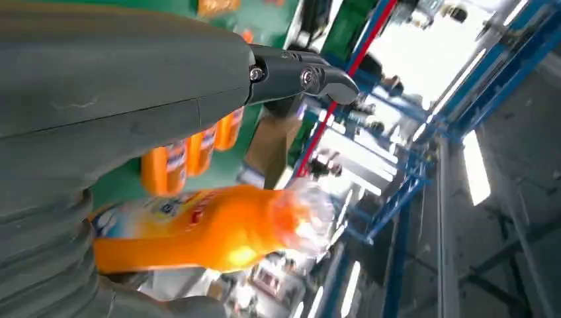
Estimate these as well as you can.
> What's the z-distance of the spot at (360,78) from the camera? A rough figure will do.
106 inches.
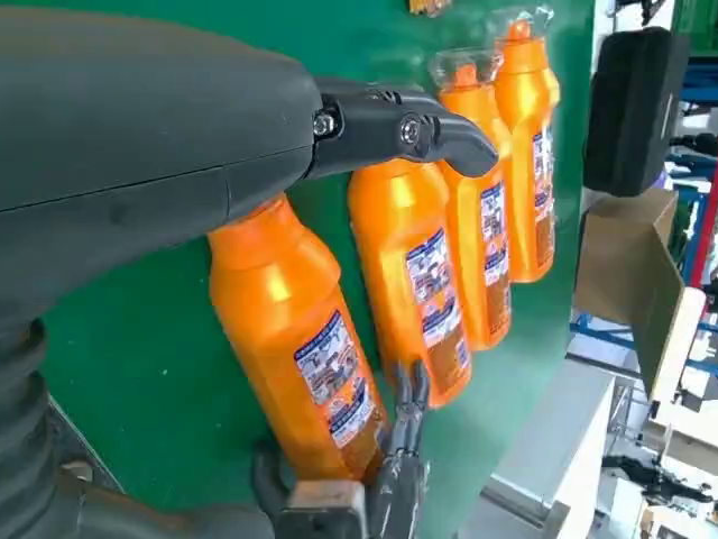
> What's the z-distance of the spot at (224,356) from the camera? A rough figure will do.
14 inches.
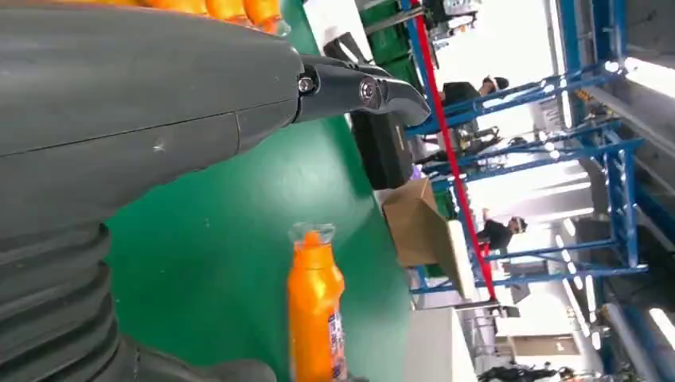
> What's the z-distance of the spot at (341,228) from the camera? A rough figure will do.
29 inches.
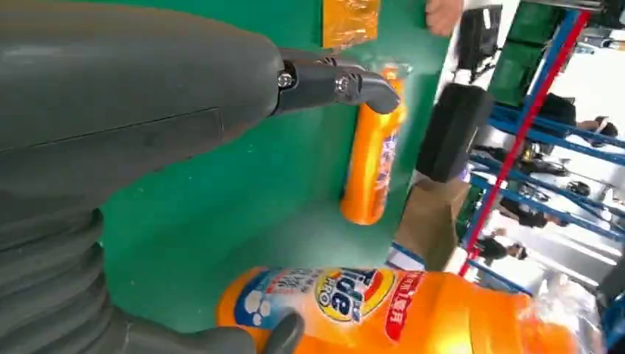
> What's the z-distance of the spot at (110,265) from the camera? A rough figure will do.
13 inches.
